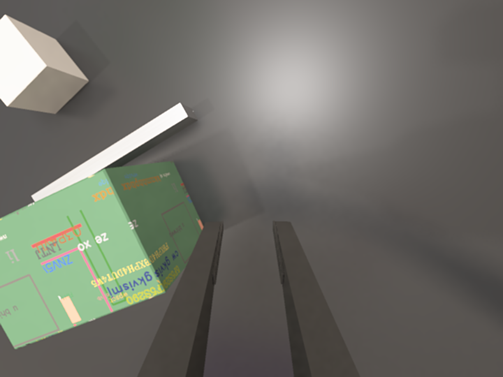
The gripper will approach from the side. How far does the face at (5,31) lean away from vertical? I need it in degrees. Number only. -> 90
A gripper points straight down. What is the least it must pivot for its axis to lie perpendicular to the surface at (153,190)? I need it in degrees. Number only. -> 90
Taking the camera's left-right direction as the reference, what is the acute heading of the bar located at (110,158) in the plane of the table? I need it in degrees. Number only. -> 29
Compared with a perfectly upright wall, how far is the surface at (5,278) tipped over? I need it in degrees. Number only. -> 90
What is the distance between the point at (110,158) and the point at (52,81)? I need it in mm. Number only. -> 60
